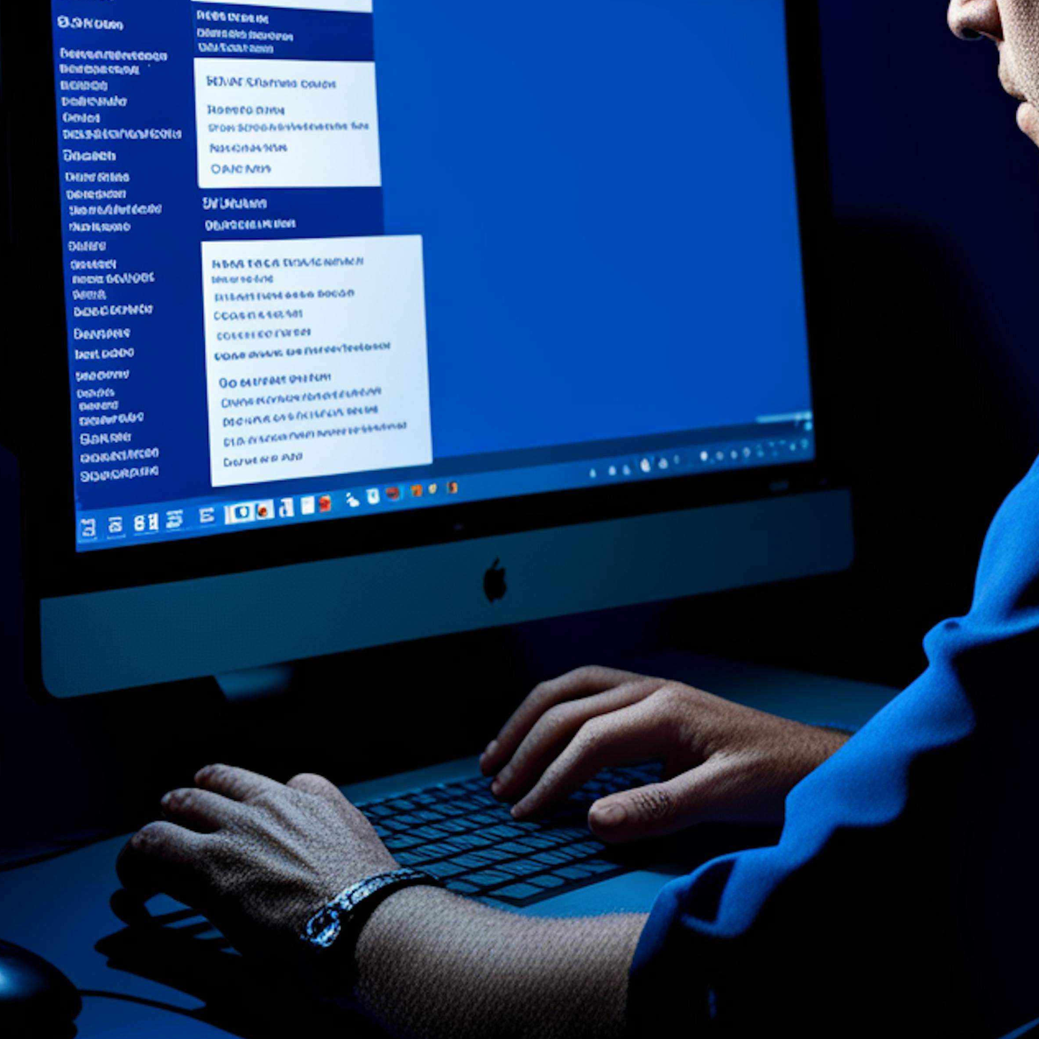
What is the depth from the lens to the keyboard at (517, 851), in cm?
80.6
